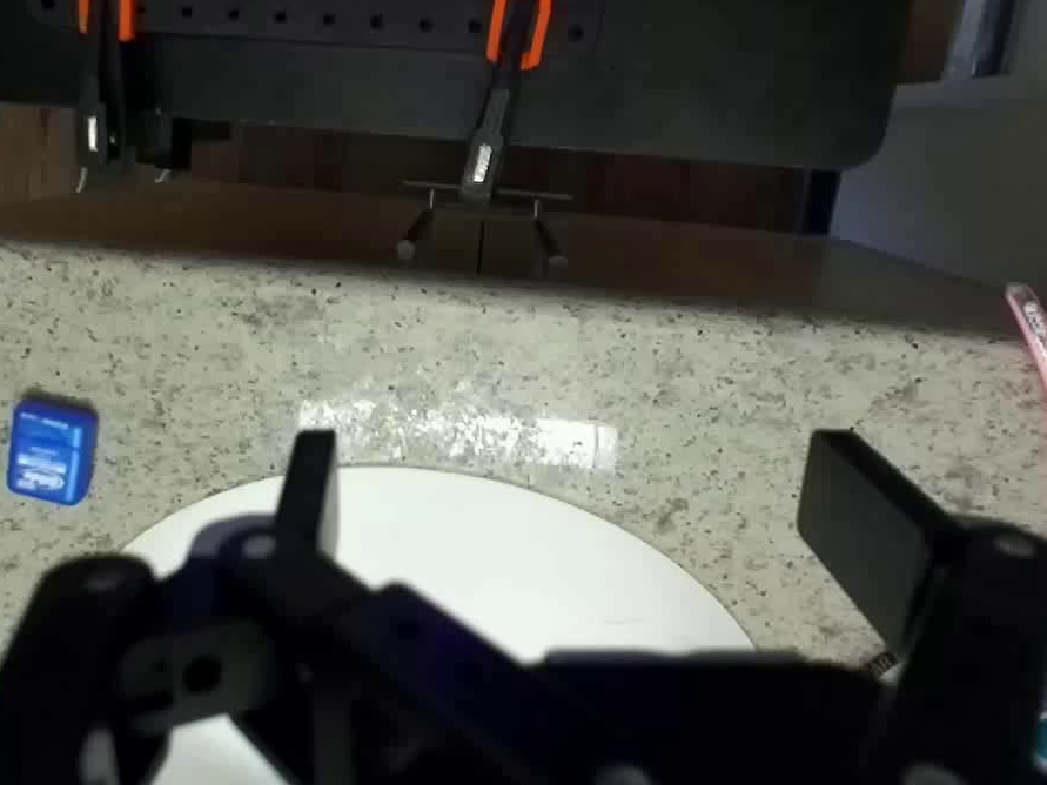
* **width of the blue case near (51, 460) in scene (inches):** 1.6
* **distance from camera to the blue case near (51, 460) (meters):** 0.446
